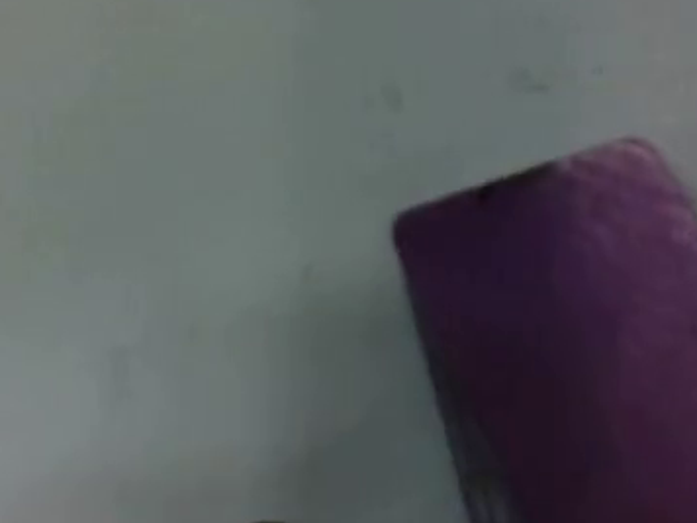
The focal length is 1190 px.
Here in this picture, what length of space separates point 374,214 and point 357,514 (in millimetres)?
35

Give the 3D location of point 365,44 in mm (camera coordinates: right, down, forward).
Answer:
(2, -22, 123)

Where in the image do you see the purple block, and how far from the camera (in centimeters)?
(623, 390), 11.4 centimeters

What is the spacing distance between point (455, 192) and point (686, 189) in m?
0.026

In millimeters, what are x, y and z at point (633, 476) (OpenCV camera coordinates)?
(25, 19, 110)

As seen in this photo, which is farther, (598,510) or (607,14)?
(607,14)

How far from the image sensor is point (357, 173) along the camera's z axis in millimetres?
126

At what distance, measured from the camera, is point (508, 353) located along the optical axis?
116mm

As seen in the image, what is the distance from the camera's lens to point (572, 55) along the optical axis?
5.07 inches

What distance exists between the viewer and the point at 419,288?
11.9 centimetres

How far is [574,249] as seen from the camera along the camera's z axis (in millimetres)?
121

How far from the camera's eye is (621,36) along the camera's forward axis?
130 millimetres

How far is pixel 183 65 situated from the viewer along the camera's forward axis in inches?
4.68

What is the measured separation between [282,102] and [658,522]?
0.054 m

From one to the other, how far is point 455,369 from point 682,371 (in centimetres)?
2.1

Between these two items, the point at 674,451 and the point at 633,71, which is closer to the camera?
the point at 674,451

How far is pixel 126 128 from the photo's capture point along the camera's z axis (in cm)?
11.9
